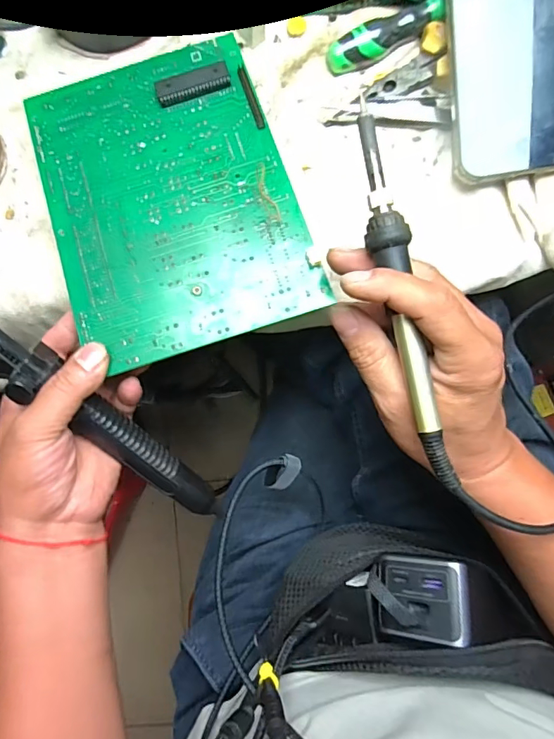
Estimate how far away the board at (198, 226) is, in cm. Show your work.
Edges: (124, 66), (215, 342)
True size ≈ 19.2 cm
Apparent size = √((215 - 124)² + (342 - 66)²) = 291 px
Focal length ≈ 460 px
Depth = focal length · true size / apparent size = 460 · 19.2 / 291 = 30.4 cm
